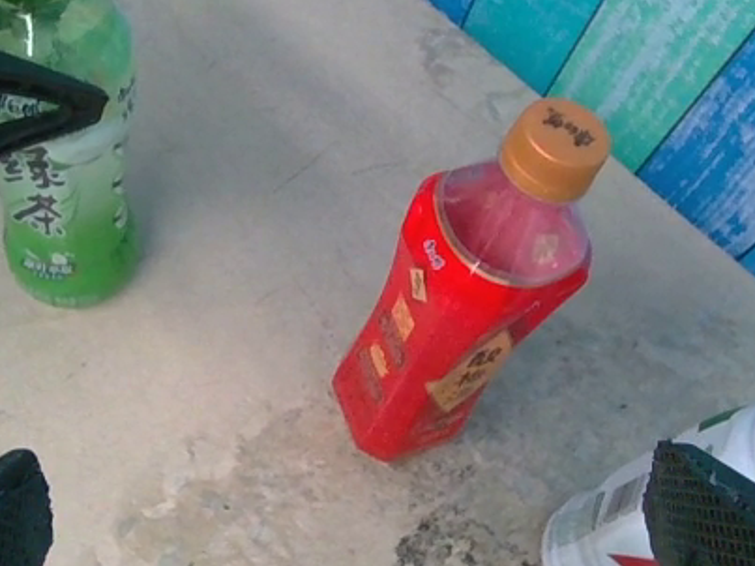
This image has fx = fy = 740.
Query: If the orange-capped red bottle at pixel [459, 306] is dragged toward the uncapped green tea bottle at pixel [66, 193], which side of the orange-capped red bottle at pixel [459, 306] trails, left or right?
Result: Right
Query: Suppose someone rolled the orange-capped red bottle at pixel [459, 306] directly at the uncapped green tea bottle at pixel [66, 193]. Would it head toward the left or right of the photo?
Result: Left
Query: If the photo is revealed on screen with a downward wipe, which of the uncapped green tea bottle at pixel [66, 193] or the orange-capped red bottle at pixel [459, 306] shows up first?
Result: The uncapped green tea bottle
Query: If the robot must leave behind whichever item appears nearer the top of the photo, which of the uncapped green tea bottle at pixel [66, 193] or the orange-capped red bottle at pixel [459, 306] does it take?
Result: The orange-capped red bottle
